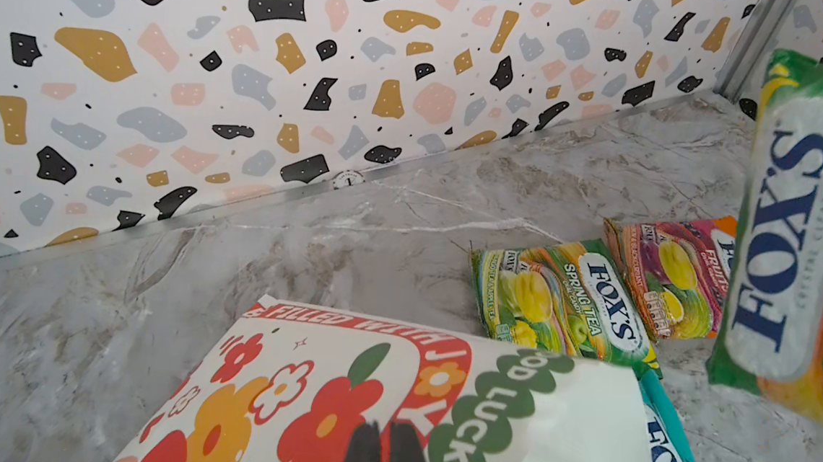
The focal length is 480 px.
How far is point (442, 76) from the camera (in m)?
0.574
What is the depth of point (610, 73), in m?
0.668
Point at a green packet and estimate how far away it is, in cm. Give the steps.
Pixel: (556, 303)
Edges: (484, 320), (635, 306)
Size in pixels = √((635 − 484)² + (320 − 306)²) = 152 px
Physical size ≈ 14.3 cm
Distance from the camera = focal length × physical size ÷ size in pixels = 480 × 14.3 ÷ 152 = 45.2 cm
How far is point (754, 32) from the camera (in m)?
0.701
